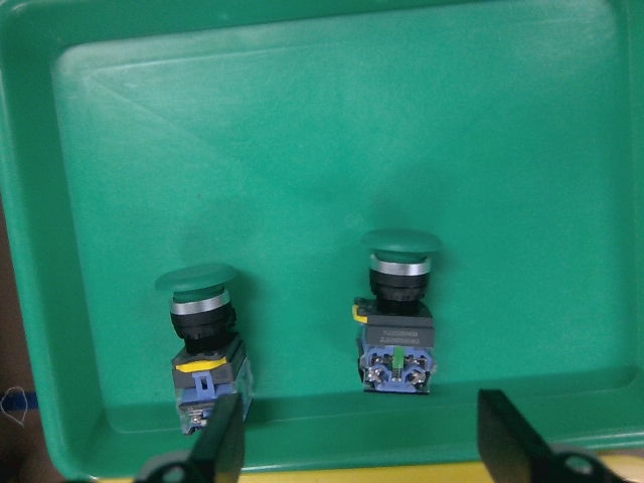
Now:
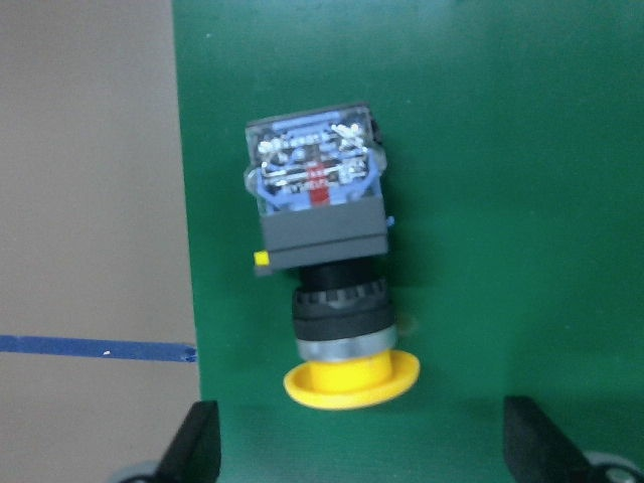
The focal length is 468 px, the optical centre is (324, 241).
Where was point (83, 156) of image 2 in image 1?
out of view
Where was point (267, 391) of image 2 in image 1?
out of view
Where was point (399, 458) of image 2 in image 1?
out of view
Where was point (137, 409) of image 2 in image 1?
out of view
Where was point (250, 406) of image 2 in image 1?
out of view
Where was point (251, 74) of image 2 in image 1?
out of view
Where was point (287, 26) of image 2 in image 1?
out of view
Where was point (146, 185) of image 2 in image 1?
out of view
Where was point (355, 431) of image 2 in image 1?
out of view
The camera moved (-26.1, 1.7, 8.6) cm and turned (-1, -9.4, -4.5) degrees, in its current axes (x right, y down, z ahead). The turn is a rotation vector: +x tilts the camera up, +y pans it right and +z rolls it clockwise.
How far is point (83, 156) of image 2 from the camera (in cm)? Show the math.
In image 1: out of view, so can't triangulate
Depth ≈ 23.4 cm
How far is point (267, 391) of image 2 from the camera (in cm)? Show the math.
In image 1: out of view, so can't triangulate
Depth ≈ 15.8 cm
